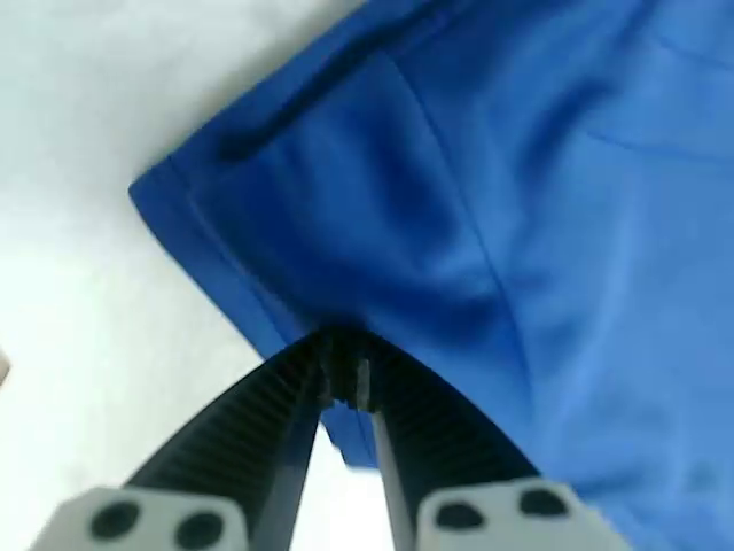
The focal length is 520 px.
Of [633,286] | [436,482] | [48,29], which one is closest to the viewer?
[436,482]

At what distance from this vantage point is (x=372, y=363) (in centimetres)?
12.3

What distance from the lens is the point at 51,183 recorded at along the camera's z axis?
13.9 centimetres

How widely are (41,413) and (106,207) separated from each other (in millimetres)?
75

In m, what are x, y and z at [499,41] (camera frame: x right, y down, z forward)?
(0.029, -0.057, 0.126)

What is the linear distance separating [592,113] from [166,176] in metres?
0.114

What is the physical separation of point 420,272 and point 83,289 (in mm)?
97

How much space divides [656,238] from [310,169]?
0.101 metres

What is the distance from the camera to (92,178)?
0.455ft

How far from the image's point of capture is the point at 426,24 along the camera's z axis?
128 mm

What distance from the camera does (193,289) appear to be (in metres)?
0.151

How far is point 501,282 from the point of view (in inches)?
5.79

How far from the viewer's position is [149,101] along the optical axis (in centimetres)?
13.2

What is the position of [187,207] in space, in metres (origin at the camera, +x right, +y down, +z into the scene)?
(-0.052, -0.019, 0.140)

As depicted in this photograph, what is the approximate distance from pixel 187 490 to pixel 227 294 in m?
0.078

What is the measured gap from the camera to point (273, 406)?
0.103m

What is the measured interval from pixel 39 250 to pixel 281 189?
0.072 meters

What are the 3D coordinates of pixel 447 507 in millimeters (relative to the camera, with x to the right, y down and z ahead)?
(10, 34, 75)

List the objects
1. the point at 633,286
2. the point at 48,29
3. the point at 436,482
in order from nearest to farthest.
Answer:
1. the point at 436,482
2. the point at 48,29
3. the point at 633,286

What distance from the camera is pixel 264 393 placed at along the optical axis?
10.7 centimetres

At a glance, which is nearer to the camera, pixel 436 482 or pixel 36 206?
pixel 436 482

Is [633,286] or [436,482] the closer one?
[436,482]

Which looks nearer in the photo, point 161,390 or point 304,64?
point 304,64
